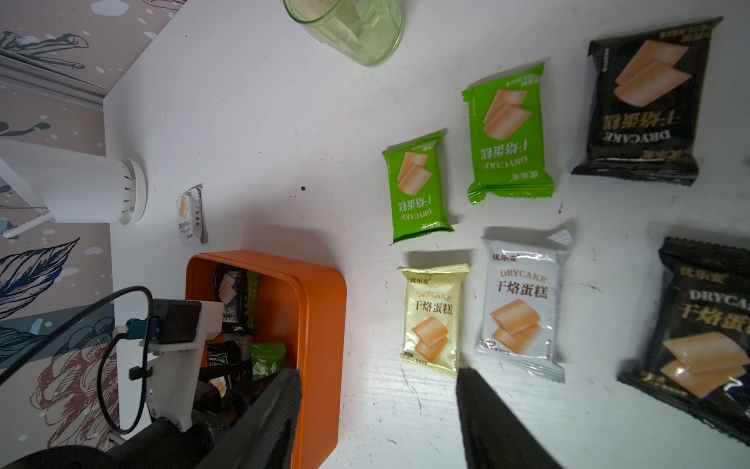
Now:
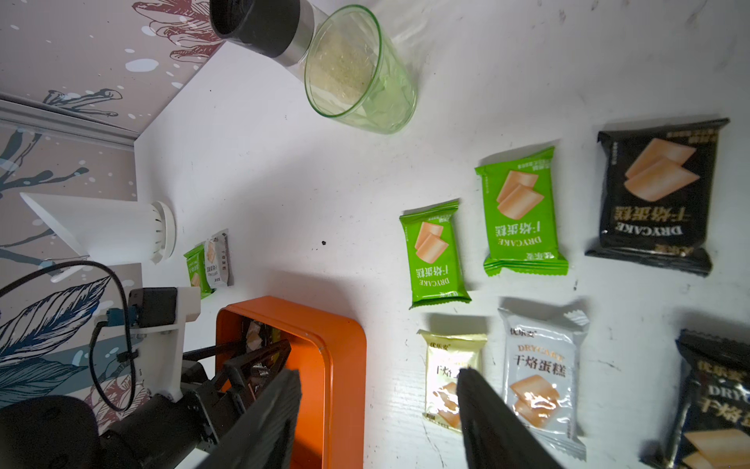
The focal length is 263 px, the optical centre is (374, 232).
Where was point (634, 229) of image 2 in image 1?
[622, 137]
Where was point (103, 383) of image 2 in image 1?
[66, 354]
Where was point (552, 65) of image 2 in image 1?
out of view
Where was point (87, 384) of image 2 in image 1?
[47, 354]
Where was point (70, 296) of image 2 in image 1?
[28, 260]
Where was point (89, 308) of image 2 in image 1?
[50, 274]
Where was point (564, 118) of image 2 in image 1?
[555, 34]
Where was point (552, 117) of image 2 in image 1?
[543, 34]
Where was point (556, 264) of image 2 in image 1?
[541, 184]
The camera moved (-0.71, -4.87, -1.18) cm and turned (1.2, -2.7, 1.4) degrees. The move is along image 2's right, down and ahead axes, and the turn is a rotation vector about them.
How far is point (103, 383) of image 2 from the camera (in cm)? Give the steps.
Match in image 1: (66, 354)
Lens distortion: small, but non-square pixels can throw off triangulation
Depth ~ 58.2 cm
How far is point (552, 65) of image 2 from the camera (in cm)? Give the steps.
Match in image 1: out of view, so can't triangulate
Depth ~ 18.9 cm
